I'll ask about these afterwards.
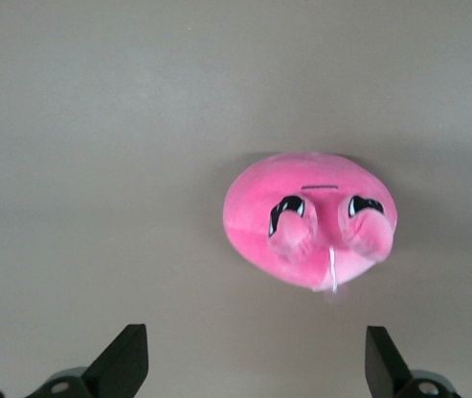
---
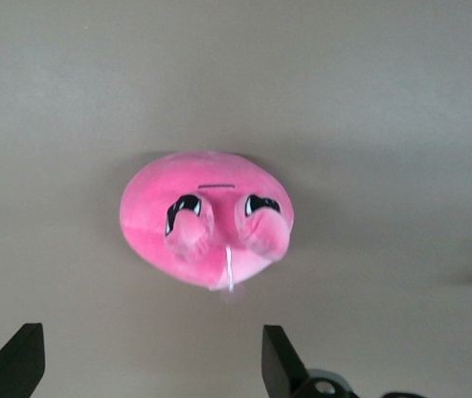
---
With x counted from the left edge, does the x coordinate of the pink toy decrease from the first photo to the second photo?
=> yes
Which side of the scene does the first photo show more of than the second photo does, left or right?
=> left
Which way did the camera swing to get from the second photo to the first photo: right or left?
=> left
